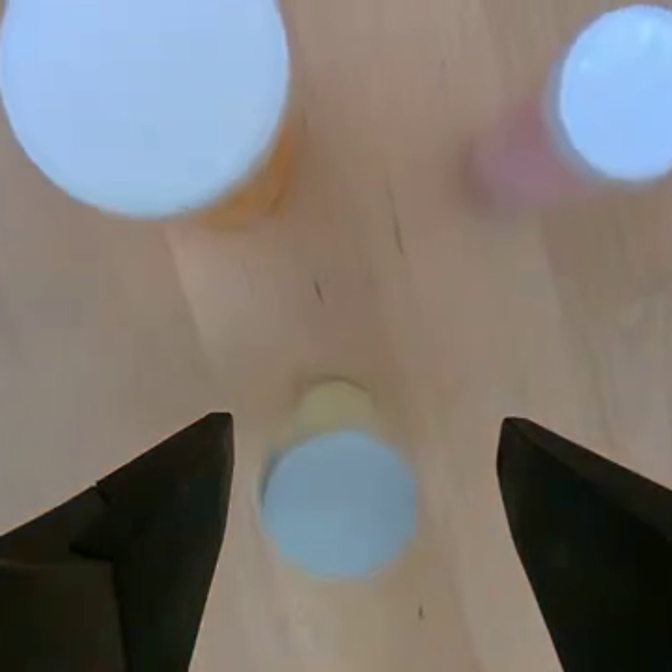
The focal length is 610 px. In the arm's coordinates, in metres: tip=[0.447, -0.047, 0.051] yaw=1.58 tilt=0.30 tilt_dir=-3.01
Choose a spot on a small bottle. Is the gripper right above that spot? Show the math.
Small bottle: at (338, 503)
Spot straight below the gripper: (369, 447)
Error right in the image: about -0.006 m
Error up in the image: about -0.006 m
Image right, in the arm's axes = (cos(yaw), sin(yaw)) = (cos(1.58), sin(1.58)) = (-0.009, 1.000)
Image up, in the arm's axes = (-sin(yaw), cos(yaw)) = (-1.000, -0.009)
Move = error right * image right + error up * image up = -0.006 * (-0.009, 1.000) + (-0.006) * (-1.000, -0.009) = (0.006, -0.006) m
New position = tip + move = (0.447, -0.047) + (0.006, -0.006) = (0.453, -0.053) m
Length of the move = sqrt(0.006^2 + (-0.006)^2) = 0.008 m
Lined up (within 0.02 m)? 0.008 < 0.02, so yes
